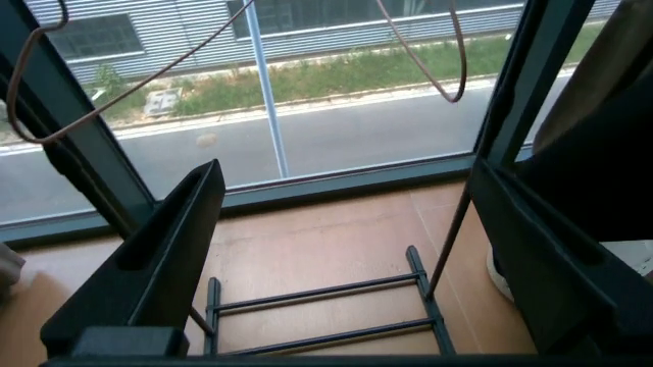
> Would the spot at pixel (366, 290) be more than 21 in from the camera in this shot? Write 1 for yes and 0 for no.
1
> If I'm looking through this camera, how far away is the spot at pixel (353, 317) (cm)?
Looks like 118.2 cm.
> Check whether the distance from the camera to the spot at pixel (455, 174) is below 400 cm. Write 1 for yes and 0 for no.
1
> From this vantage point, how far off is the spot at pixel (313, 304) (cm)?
122.7 cm from the camera.
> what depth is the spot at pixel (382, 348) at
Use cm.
About 109.3 cm from the camera.
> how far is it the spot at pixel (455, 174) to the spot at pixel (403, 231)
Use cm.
42.8 cm
